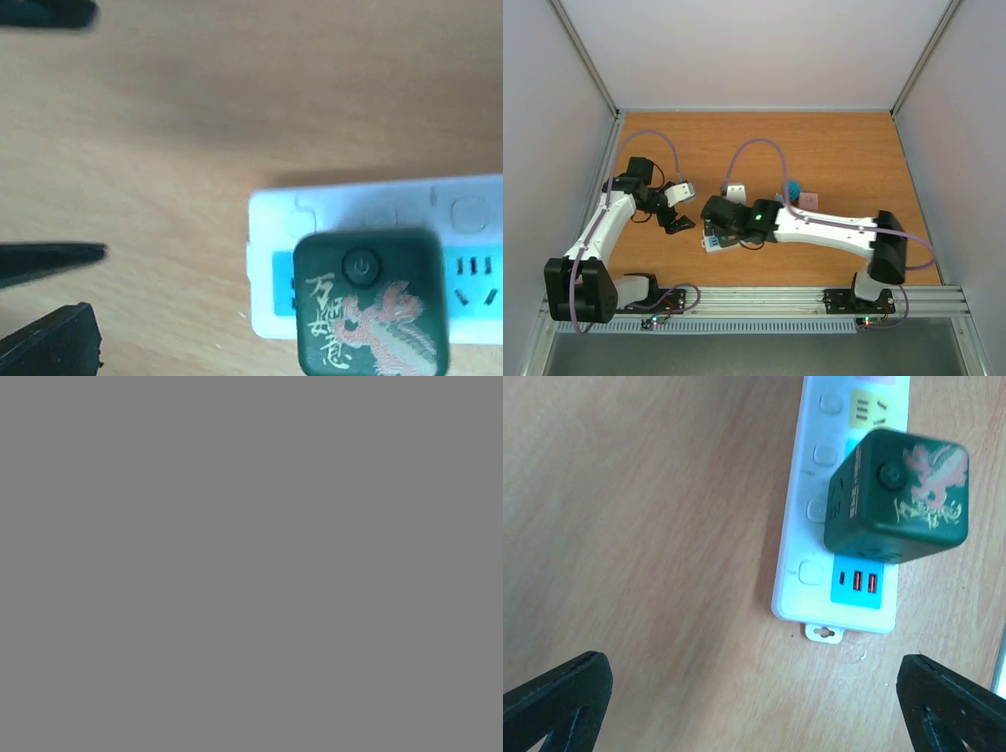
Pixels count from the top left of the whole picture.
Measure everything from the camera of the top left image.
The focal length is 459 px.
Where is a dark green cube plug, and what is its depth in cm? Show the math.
Location: (371, 306)
Opposite edges: (296, 314), (445, 304)
Size in pixels = sqrt((445 - 296)**2 + (314 - 304)**2) = 149 px
Actual size ~ 5.6 cm
Depth = focal length * actual size / size in pixels = 459 * 5.6 / 149 = 17.3 cm
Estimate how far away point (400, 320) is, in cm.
16.3
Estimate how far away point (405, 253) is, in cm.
16.5
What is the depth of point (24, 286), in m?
0.325
